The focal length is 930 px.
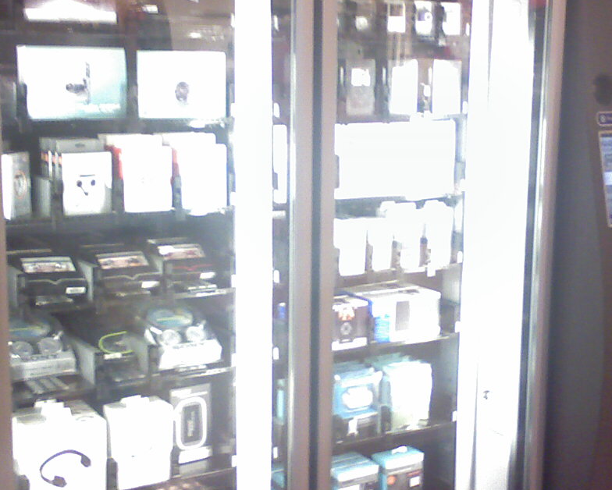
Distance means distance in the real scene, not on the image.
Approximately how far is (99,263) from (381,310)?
0.90 m

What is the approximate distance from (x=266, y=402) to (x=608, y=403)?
3.21ft

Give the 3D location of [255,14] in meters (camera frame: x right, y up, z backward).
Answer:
(-0.13, 0.61, -2.46)

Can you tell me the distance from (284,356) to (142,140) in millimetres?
699

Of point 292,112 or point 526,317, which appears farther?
point 526,317

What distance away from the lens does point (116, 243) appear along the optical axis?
2694 millimetres

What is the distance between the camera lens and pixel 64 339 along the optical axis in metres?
2.55

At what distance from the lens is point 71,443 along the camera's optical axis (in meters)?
2.50

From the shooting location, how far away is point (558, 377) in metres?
2.75

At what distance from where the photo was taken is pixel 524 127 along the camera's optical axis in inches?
105

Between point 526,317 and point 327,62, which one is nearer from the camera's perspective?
point 327,62

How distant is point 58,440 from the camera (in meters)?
2.48

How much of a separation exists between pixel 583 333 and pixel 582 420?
10.3 inches

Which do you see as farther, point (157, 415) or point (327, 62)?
point (157, 415)

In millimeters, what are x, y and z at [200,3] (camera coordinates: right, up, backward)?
(-281, 644, -2502)

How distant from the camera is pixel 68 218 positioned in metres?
2.42

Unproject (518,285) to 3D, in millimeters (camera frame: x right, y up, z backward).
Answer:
(632, -122, -2740)

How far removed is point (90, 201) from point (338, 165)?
2.47 feet

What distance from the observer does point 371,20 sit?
2.71 meters

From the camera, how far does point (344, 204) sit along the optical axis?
118 inches

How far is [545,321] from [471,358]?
314 mm
